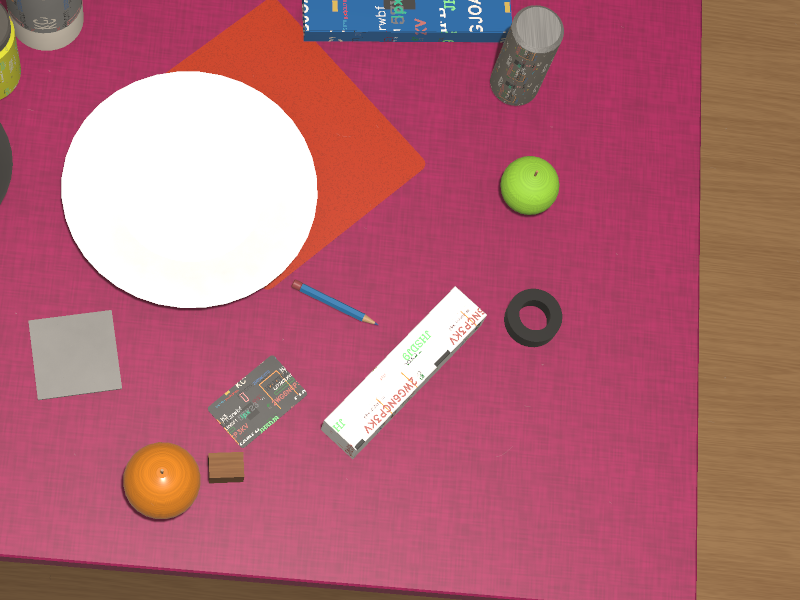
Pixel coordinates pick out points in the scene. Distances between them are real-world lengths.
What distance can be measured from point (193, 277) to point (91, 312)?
106 mm

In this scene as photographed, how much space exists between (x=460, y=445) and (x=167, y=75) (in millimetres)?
484

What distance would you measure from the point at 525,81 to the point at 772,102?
1.039m

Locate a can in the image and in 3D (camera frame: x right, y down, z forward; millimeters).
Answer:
[526,55], at (126, -244, 1793)

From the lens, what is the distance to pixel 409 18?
189.7cm

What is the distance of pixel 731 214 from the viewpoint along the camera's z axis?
8.893 ft

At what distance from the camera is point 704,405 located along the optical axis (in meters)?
2.609

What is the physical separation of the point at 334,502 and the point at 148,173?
1.267 ft

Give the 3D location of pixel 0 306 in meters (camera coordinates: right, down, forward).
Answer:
(-0.393, 0.006, 1.767)

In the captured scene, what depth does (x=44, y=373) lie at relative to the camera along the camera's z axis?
1.749 metres

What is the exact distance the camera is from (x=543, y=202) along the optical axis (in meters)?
1.829

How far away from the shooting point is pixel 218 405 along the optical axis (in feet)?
5.784

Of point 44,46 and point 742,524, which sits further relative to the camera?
point 742,524

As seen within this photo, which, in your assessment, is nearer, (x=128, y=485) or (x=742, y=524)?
(x=128, y=485)

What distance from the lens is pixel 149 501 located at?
1.668 meters

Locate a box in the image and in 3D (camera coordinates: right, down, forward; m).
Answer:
(403,372), at (0.003, 0.071, 1.758)

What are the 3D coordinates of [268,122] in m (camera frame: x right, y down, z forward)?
(-0.135, -0.183, 1.848)

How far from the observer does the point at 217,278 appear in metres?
1.792

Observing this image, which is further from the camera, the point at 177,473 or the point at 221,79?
the point at 221,79
